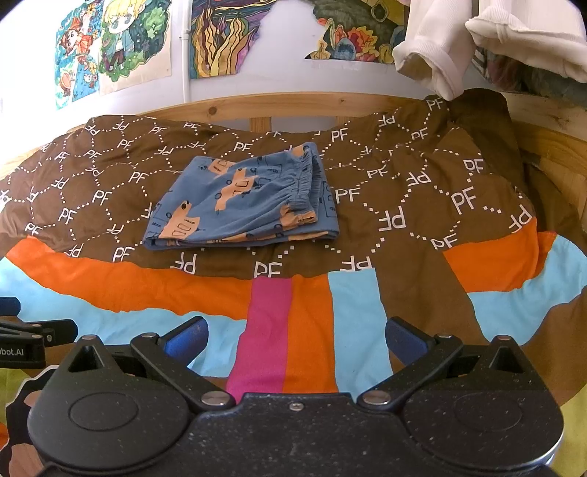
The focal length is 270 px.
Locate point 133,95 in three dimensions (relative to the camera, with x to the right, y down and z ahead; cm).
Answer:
(-45.0, -43.0, 56.5)

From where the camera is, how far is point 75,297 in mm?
244

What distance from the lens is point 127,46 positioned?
48.5 centimetres

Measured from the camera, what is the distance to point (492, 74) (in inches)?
15.09

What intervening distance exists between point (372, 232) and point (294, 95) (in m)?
0.384

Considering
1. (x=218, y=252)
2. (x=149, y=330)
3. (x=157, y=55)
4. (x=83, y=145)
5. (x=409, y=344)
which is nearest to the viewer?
(x=409, y=344)

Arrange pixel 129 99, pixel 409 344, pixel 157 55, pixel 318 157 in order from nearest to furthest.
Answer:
pixel 409 344, pixel 318 157, pixel 157 55, pixel 129 99

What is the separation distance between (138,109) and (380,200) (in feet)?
2.238

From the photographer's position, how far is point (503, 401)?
0.043 m

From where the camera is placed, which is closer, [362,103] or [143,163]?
[143,163]

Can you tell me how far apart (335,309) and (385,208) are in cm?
14.7

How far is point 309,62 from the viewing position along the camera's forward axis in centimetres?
52.7

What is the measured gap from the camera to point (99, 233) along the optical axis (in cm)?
33.8

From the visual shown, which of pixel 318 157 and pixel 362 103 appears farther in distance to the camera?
pixel 362 103

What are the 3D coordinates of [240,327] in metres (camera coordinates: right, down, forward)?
(-0.046, 0.061, 0.212)

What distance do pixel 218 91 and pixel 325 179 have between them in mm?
443

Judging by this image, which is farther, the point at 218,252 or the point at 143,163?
the point at 143,163

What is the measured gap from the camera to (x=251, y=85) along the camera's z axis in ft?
1.842

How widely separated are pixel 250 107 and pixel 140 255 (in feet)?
1.318

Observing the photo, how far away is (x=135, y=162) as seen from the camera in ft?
1.430

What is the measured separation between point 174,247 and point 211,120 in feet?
1.238

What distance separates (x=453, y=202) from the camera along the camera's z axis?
281 millimetres

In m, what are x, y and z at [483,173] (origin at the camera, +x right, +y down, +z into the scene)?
(0.233, -0.097, 0.276)
